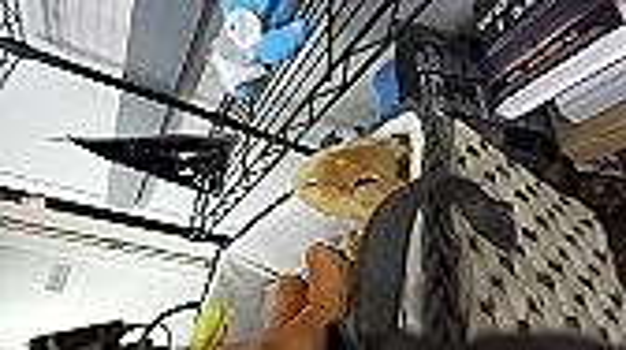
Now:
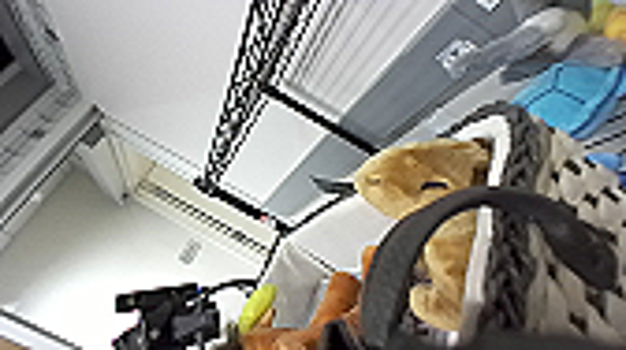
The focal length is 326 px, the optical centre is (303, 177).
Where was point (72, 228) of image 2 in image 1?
out of view
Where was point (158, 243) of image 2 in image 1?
[10, 280]
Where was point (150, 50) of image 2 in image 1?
out of view
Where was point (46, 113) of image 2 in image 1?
out of view
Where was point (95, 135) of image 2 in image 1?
out of view
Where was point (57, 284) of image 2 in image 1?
out of view
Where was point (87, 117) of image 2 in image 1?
out of view
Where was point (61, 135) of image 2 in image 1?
out of view
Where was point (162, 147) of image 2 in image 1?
out of view
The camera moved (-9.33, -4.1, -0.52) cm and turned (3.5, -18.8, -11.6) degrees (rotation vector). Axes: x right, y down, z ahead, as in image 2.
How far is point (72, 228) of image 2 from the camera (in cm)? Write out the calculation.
Same point in image 1: out of view, so can't triangulate
Depth by eye ~ 269.9 cm
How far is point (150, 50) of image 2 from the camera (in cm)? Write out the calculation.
Same point in image 1: out of view, so can't triangulate
Depth by eye ~ 103.6 cm
